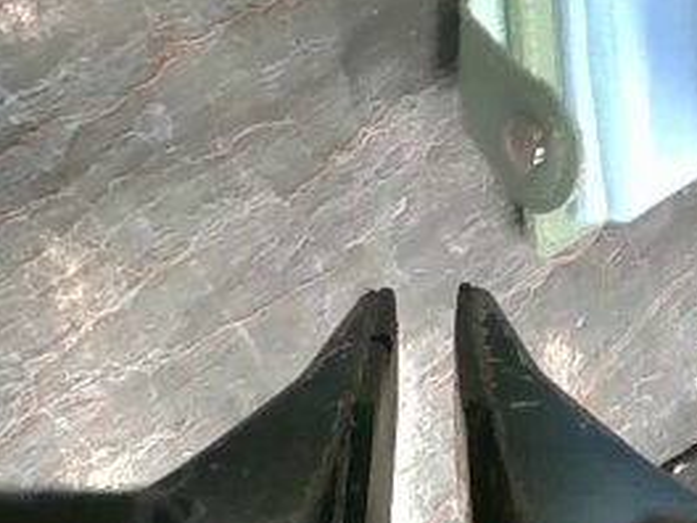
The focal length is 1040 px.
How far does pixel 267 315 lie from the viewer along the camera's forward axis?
193 millimetres

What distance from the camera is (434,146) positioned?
0.201 metres

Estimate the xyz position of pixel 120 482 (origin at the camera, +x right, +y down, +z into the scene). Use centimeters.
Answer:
(-4.0, 3.8, 18.9)

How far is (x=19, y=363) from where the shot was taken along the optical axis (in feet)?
0.553

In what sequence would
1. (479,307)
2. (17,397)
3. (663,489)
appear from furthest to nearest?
(17,397) → (479,307) → (663,489)

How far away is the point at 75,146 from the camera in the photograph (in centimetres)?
15.9

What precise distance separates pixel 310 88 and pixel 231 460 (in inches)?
3.98

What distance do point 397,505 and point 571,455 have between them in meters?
0.154

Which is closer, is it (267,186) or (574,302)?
(267,186)

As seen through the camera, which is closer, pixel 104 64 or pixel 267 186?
pixel 104 64

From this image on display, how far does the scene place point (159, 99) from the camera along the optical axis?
0.539 ft

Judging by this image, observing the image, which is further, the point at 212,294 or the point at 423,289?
the point at 423,289

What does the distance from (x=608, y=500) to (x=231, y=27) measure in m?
0.112

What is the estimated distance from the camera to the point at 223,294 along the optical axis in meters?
0.186

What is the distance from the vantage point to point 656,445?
0.292 meters

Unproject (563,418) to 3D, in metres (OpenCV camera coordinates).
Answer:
(0.020, 0.015, 0.096)

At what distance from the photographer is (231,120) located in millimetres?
173

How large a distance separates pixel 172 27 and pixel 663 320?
16.4 centimetres

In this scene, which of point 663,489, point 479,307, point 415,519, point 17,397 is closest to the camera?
point 663,489

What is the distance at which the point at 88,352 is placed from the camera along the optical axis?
175 millimetres

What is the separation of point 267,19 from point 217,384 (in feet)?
0.219

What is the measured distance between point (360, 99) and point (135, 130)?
4.2cm

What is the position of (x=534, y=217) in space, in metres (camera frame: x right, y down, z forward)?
(0.040, -0.009, 0.219)
